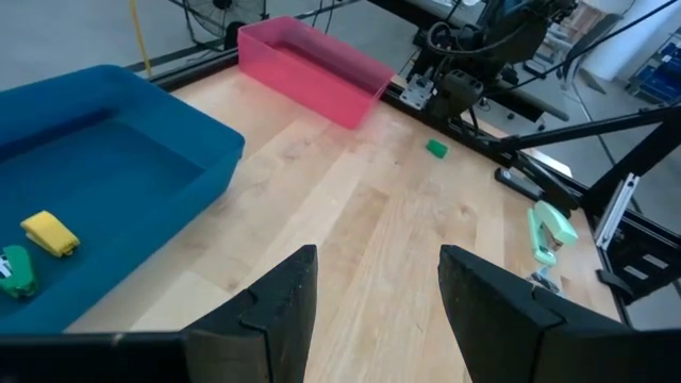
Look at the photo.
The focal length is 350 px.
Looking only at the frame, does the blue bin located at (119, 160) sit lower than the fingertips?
no
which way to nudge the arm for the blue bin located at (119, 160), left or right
left
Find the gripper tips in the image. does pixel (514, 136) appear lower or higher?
higher
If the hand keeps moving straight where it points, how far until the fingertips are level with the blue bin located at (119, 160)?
26.8 cm
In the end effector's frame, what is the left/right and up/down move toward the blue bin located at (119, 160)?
left by 25.6 cm, down by 3.6 cm
